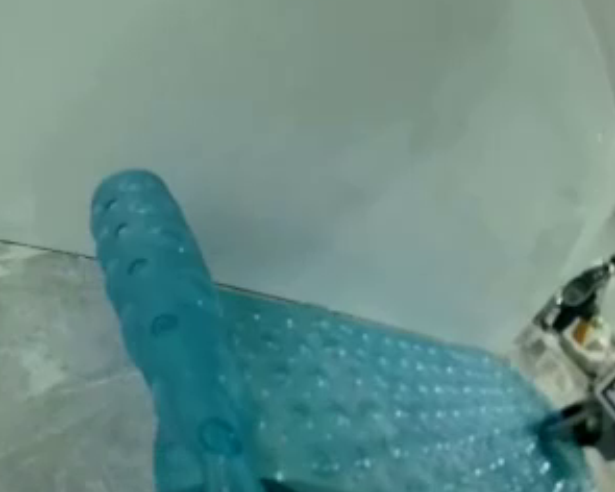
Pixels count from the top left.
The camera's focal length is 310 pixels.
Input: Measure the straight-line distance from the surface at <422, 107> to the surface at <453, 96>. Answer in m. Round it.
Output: 0.05m
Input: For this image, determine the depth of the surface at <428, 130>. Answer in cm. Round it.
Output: 40cm
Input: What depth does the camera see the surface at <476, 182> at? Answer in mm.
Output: 470mm
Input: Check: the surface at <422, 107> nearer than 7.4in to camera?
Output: No
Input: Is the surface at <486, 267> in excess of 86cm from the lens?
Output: No
